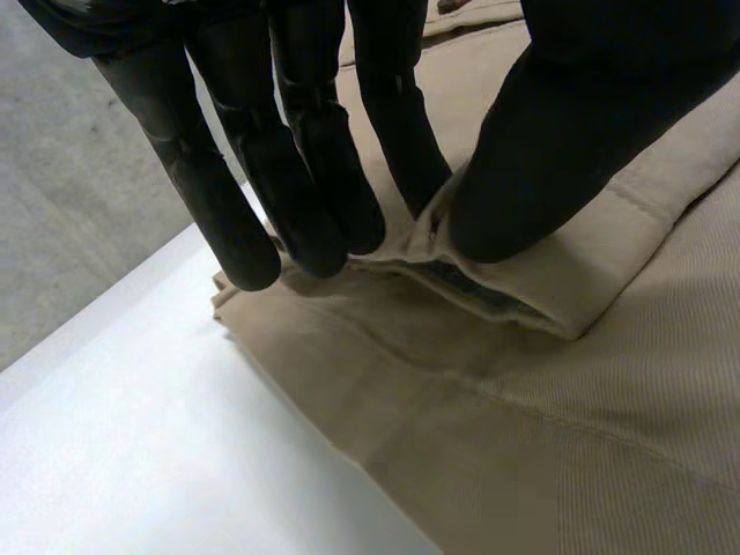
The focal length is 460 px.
(1) how far away is the spot at [26, 220] from the camera in this shot
(in cm) Leave out the unit.
Solution: 49.2
(2) The spot at [28, 87] to the spot at [125, 183], how far, in cm? Leave out the unit.
Solution: 13.1
(3) What is the distance between the spot at [80, 257] and the spot at [26, 220], measured point to point, in cm? Leave out the unit.
Solution: 6.4
(4) How distant is the spot at [102, 222] from the spot at [94, 123], in cm? Leave out the unit.
Solution: 11.6
(5) Camera distance of the spot at [28, 87], in cm? Leave out the unit.
Solution: 48.7
